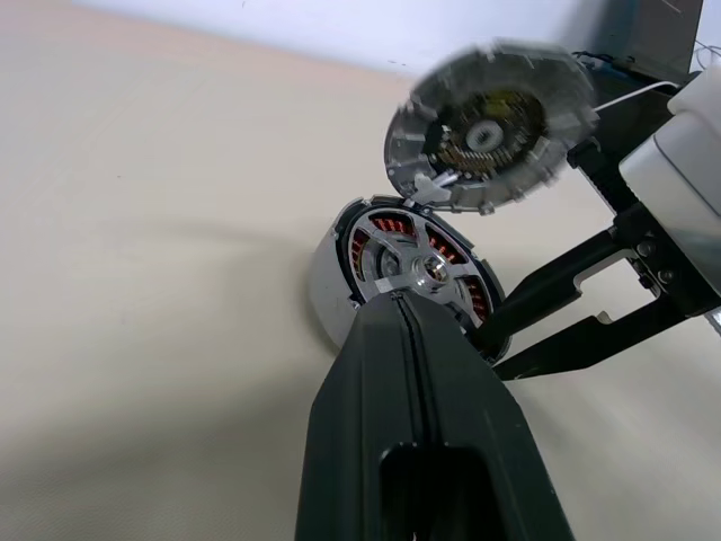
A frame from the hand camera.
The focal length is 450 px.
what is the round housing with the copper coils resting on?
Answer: the beige table
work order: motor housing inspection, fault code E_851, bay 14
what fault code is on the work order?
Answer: the fault code is E_851.
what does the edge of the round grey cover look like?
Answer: notched, with small ridges
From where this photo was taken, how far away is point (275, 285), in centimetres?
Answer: roughly 20.4 cm
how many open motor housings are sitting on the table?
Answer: one
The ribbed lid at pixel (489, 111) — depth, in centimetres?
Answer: roughly 15.2 cm
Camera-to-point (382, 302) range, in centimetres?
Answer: roughly 8.9 cm
